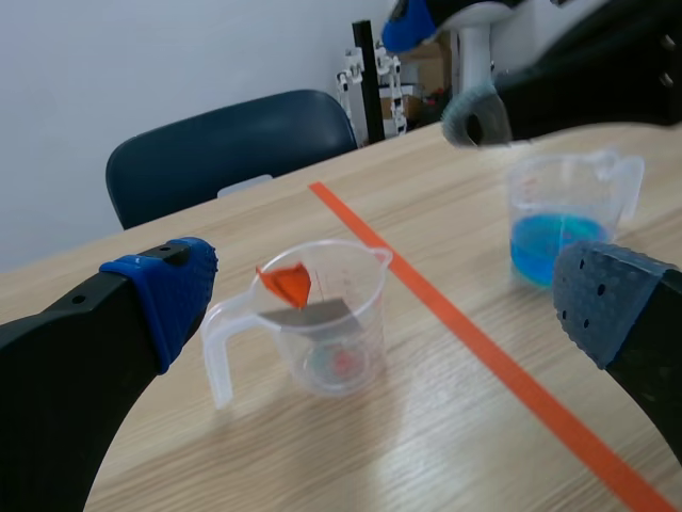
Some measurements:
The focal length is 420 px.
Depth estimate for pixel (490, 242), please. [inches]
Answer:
16.8 inches.
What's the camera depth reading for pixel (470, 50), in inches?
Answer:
89.0 inches.
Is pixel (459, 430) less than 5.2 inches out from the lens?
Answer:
No.
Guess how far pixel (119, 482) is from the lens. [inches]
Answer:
10.9 inches.
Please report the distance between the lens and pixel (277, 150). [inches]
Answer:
30.2 inches.
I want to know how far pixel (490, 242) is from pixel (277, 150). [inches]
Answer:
18.6 inches.
